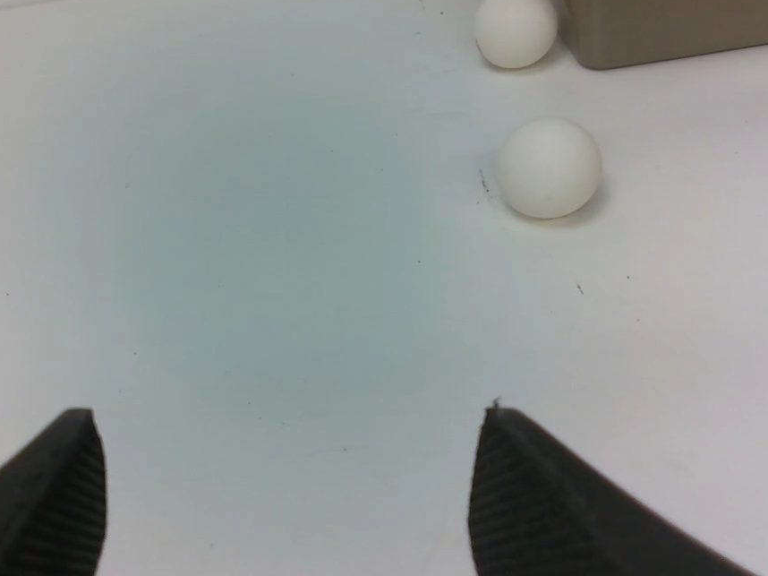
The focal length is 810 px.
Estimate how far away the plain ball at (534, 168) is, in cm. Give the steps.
True size ~ 3.9 cm
Edges: (496, 168), (601, 168)
Size in pixels = 601 - 496 = 105 px
Distance = focal length * true size / size in pixels = 810 * 3.9 / 105 = 30.1 cm
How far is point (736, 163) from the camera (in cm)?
33.3
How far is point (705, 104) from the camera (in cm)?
36.4
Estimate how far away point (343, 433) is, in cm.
27.5
